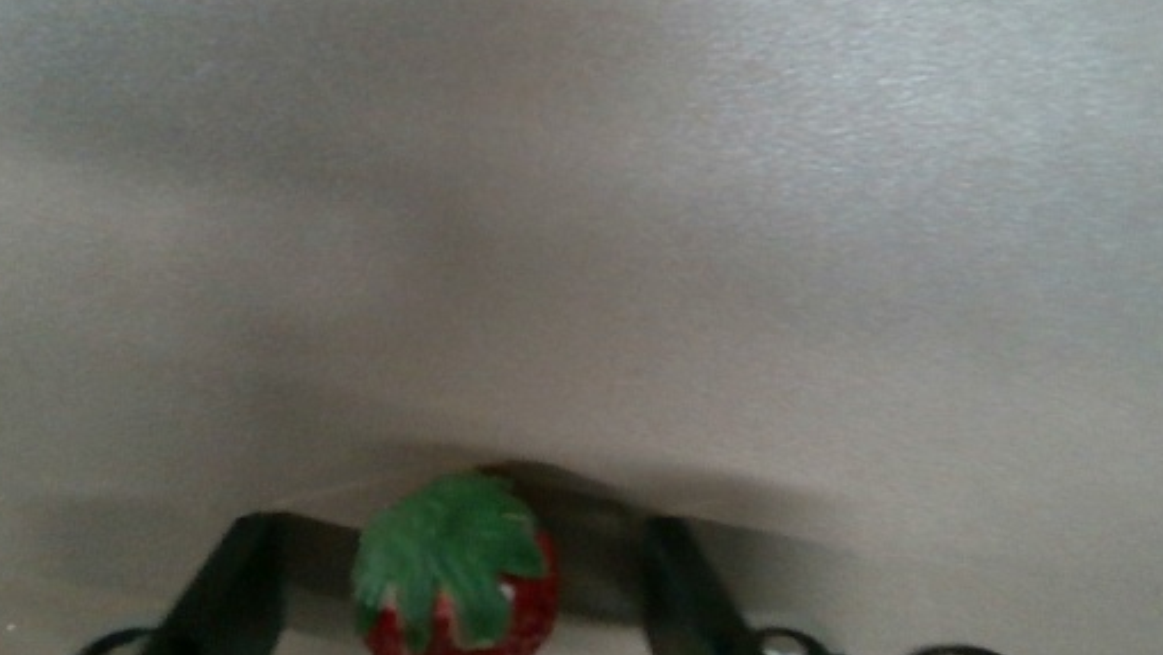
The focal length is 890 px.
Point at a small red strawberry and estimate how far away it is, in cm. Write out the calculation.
Position in the image: (456, 562)
Edge pixels: (367, 640), (544, 534)
Apparent span = sqrt((544 - 367)^2 + (640 - 534)^2) = 206 px
Real span ≈ 3.0 cm
Depth = focal length * real span / apparent span = 890 * 3.0 / 206 = 13.0 cm
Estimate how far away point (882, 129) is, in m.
0.131
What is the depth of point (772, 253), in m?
0.136
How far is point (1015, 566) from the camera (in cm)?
14.4
